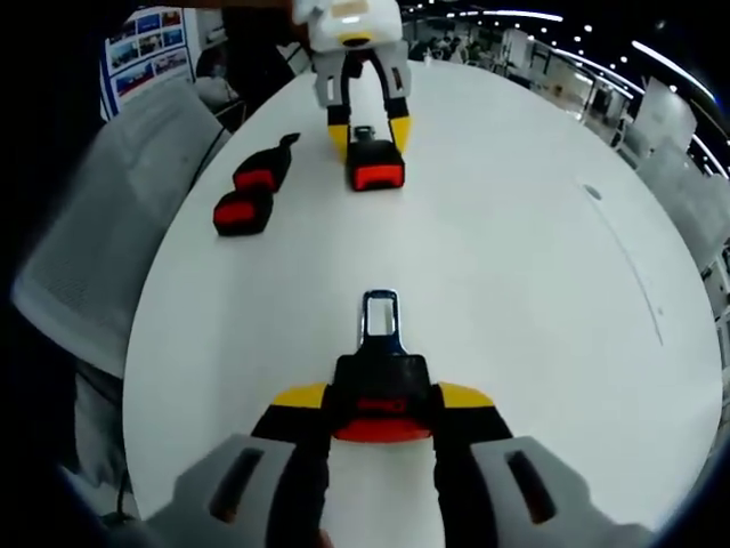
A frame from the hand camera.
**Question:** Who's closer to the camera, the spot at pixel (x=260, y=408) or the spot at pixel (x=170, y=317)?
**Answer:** the spot at pixel (x=260, y=408)

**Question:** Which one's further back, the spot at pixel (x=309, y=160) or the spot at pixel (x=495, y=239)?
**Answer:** the spot at pixel (x=309, y=160)

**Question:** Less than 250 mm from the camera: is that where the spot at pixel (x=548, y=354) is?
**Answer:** yes

